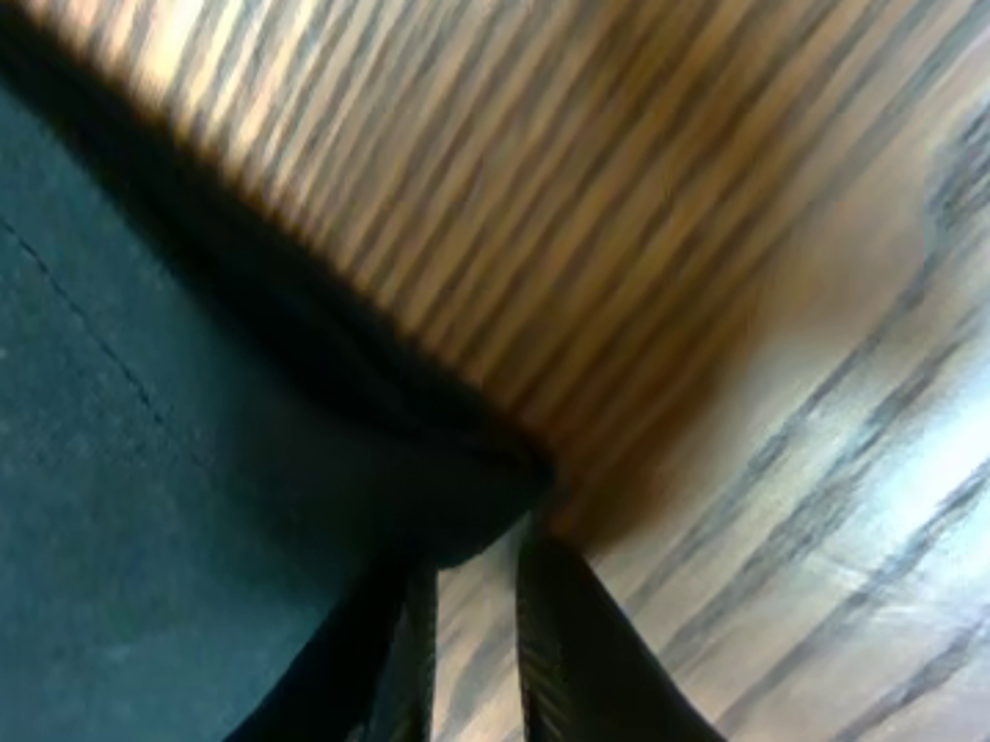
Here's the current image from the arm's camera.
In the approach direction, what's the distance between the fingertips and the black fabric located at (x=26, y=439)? around 1.3 centimetres
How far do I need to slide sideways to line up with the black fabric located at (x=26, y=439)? 5.2 centimetres left
